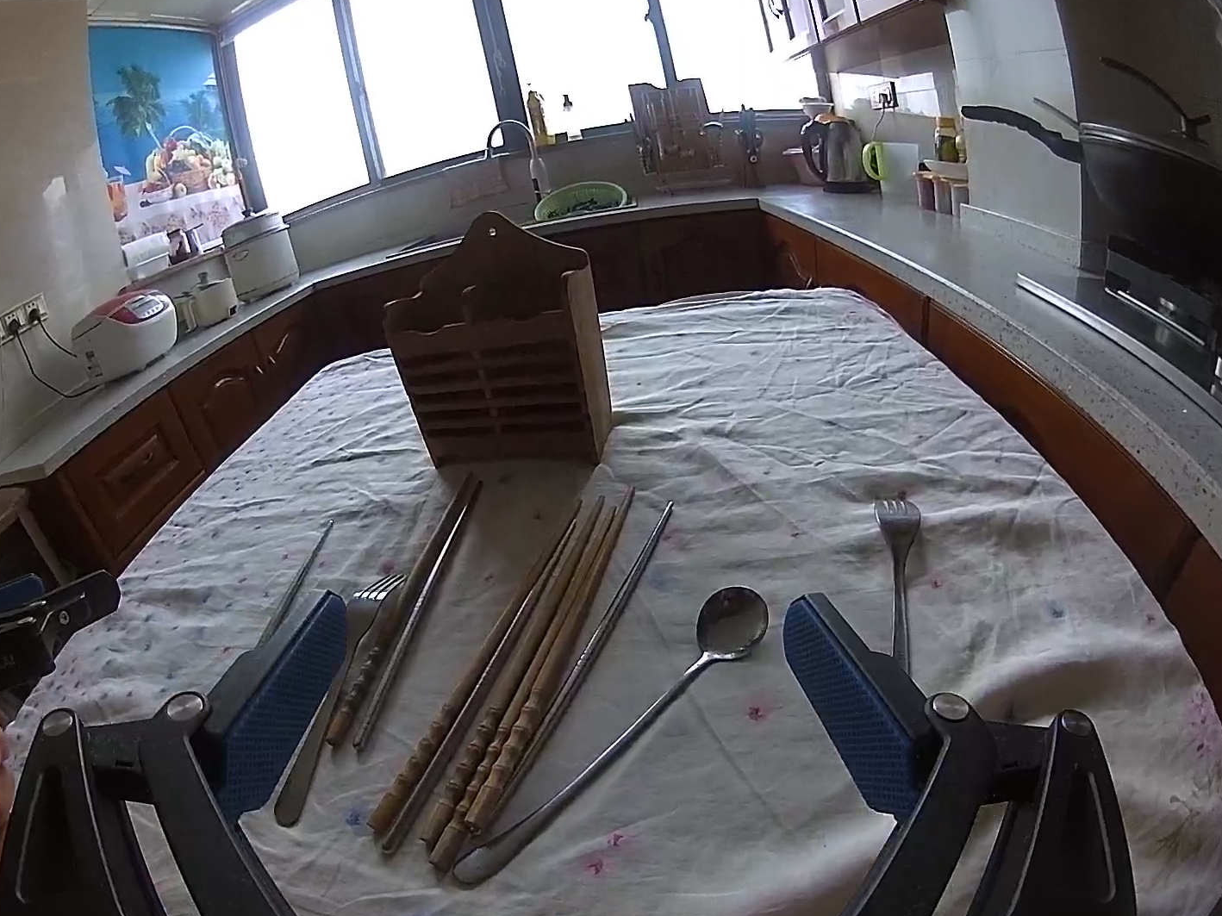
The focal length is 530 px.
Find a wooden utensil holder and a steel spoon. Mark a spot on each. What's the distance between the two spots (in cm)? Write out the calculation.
Wooden utensil holder: pixel (497, 350), depth ≈ 36.2 cm
Steel spoon: pixel (732, 622), depth ≈ 22.3 cm
Difference in the image plane ≈ 18.9 cm
Depth difference = 36.2 − 22.3 = 13.9 cm
Straight-line distance = √(difference in the image plane² + depth difference²) = √(18.9² + 13.9²) = 23.5 cm
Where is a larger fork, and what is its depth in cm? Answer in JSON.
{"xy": [363, 606], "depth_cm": 29.2}
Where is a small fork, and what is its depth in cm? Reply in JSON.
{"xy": [899, 517], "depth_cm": 25.2}
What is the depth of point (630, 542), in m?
0.306
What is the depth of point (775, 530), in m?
0.288
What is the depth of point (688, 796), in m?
0.166
